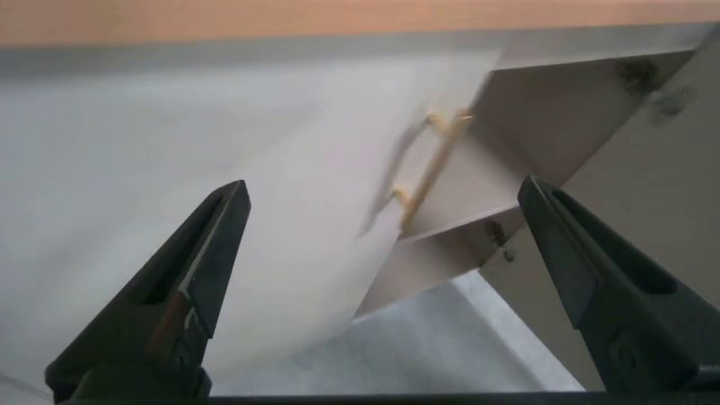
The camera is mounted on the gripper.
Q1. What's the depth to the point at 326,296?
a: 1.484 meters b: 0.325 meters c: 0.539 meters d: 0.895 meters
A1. c

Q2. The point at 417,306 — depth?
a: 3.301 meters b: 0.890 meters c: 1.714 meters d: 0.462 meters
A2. b

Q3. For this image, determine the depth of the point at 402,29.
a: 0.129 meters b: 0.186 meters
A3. b

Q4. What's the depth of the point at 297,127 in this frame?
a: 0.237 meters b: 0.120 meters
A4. a

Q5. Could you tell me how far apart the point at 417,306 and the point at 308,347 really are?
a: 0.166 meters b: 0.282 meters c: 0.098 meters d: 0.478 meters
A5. b

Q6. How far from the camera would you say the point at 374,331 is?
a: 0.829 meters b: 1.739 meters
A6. a

